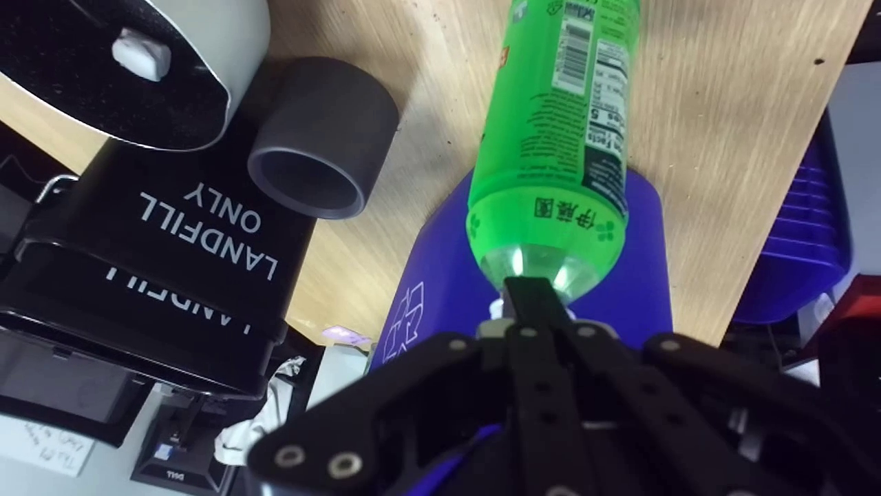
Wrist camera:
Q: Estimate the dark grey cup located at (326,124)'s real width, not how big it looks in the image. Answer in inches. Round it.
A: 3 inches
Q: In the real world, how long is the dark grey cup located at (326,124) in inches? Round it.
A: 5 inches
